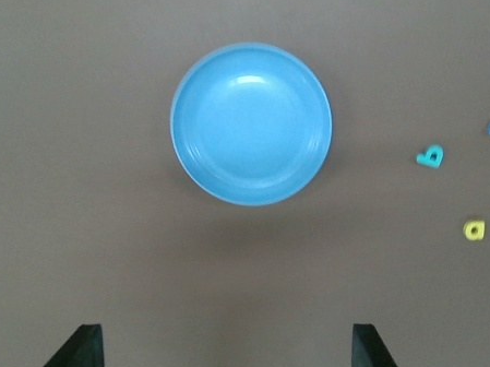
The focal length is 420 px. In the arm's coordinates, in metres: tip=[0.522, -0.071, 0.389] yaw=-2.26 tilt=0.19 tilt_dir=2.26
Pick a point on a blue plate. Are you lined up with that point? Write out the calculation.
Blue plate: pixel (252, 123)
Going straight down, the gripper lands at: (258, 139)
Gap right in the image ≈ -0.007 m
Gap up in the image ≈ 0.020 m
Image right, in the arm's axes = (cos(yaw), sin(yaw)) = (cos(-2.26), sin(-2.26)) = (-0.636, -0.772)
Image up, in the arm's axes = (-sin(yaw), cos(yaw)) = (0.772, -0.636)
Move = gap right * image right + gap up * image up = -0.007 * (-0.636, -0.772) + 0.020 * (0.772, -0.636) = (0.020, -0.007) m
Goal = tip + move = (0.522, -0.071) + (0.020, -0.007) = (0.542, -0.078) m
Distance to move = sqrt(0.020^2 + (-0.007)^2) = 0.021 m
Lined up (within 0.02 m)? 0.021 >= 0.02, so no
